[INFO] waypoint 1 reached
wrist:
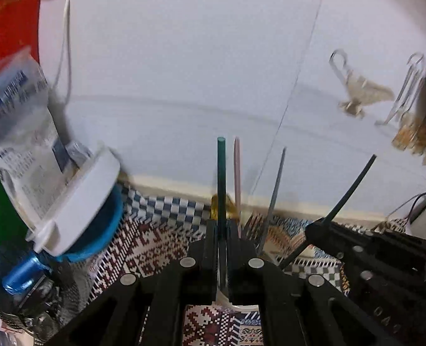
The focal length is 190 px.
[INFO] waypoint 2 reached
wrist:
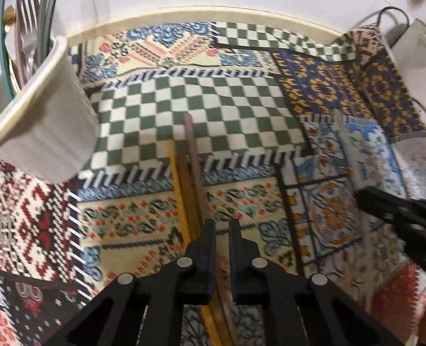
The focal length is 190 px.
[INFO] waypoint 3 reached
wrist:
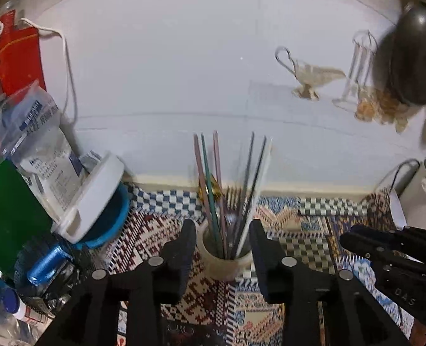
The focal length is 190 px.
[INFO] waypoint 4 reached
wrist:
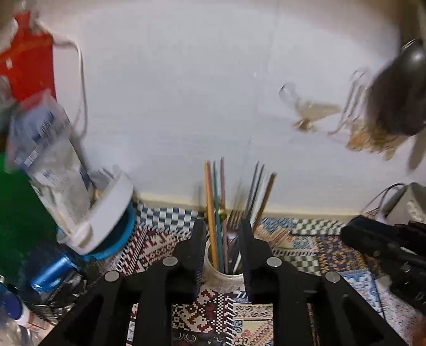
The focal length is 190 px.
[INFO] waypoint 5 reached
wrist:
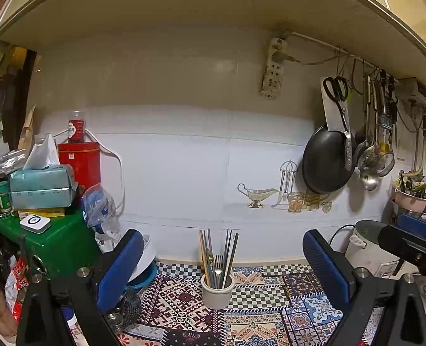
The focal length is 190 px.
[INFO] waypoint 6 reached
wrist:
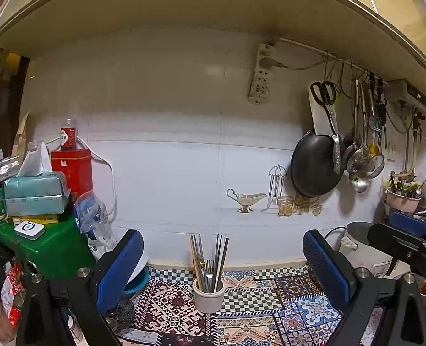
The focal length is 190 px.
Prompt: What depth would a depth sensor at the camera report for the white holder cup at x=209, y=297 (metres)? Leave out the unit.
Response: 0.430

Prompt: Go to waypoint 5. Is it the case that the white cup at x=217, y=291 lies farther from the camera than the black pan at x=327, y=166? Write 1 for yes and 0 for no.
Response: 0

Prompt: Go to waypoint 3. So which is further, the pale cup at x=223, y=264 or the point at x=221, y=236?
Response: point at x=221, y=236

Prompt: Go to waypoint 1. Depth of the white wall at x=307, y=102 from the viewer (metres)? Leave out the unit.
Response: 0.222

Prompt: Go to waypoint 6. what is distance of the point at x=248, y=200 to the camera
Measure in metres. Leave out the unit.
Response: 0.610

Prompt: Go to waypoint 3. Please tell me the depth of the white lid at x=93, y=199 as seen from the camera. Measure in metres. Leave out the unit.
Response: 0.237

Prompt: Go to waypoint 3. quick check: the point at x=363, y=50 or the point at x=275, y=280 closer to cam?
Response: point at x=275, y=280

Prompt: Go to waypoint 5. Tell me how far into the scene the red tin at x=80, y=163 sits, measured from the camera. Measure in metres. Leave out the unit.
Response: 0.477

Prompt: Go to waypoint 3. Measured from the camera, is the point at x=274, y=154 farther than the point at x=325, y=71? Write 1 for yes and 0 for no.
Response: 1

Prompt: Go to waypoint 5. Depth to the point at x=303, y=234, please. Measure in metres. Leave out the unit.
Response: 0.634

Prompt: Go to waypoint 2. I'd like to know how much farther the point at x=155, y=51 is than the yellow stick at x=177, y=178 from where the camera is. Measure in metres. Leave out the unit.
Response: 0.047

